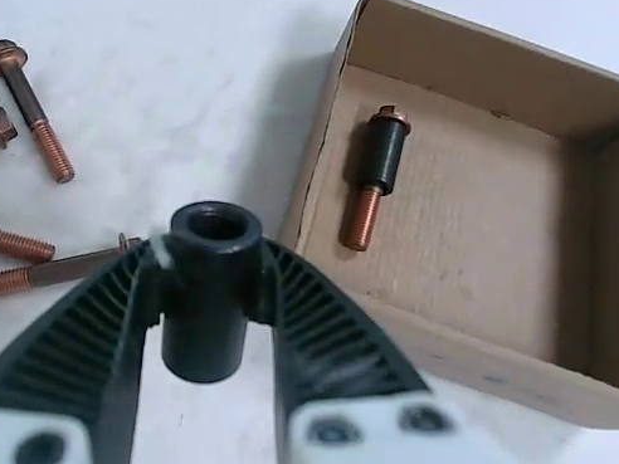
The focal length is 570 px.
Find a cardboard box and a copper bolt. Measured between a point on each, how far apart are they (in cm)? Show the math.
Cardboard box: pixel (491, 272), depth ≈ 26.2 cm
Copper bolt: pixel (6, 58), depth ≈ 26.8 cm
Offset across the image ≈ 24.6 cm
Depth offset = 26.8 − 26.2 = 0.6 cm
Total distance = √(offset across the image² + depth offset²) = √(24.6² + 0.6²) = 24.6 cm
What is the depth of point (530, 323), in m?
0.255
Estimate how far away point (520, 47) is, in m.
0.261
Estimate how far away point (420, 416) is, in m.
0.079
